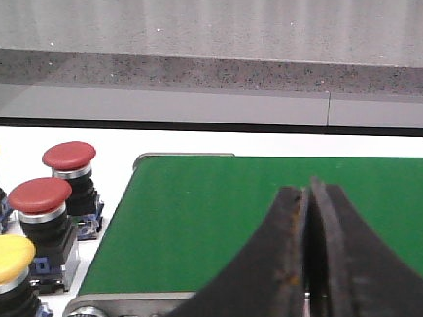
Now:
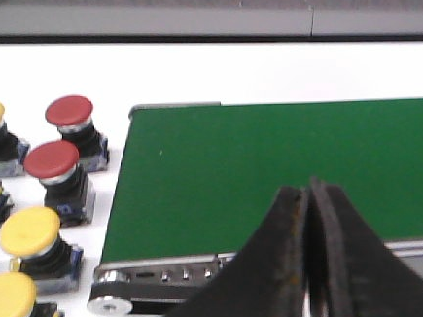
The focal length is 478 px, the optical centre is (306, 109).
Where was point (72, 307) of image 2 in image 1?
out of view
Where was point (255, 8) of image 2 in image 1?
[271, 92]
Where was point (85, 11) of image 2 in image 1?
[100, 91]
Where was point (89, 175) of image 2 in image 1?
[77, 239]
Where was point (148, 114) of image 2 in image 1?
[155, 161]
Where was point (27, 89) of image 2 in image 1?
[26, 161]
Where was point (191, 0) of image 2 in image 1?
[208, 81]
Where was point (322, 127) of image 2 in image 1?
[345, 179]
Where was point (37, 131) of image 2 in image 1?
hidden
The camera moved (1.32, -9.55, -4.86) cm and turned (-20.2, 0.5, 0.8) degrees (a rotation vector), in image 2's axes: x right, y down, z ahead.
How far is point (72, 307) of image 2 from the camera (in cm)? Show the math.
In image 1: out of view, so can't triangulate
Estimated depth ≈ 37.0 cm
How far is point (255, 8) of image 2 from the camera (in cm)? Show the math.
In image 1: (271, 92)
Lens distortion: small
Corrected for the turn = (271, 92) rotated by (20.2, -0.5, -0.8) degrees = (262, -86)
Shift in y = -86 - 8 = -94 px
Pixels from centre = -86 - 109 = -195 px
Depth = (focal length * move down - pixels from centre * move ahead) / shift = (478 * (-9.55) - (-195) * (-4.86)) / (-94) = (-4564.9 - 947.7) / (-94) = -5512.6 / (-94) = 58.6 cm
